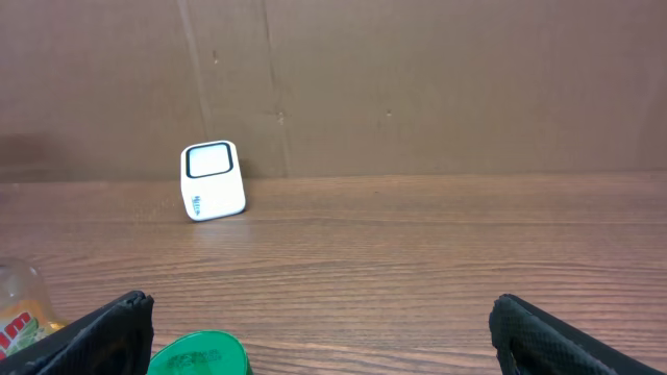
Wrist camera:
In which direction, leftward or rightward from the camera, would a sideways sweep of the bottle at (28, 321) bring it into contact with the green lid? rightward
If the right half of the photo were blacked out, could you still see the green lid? yes
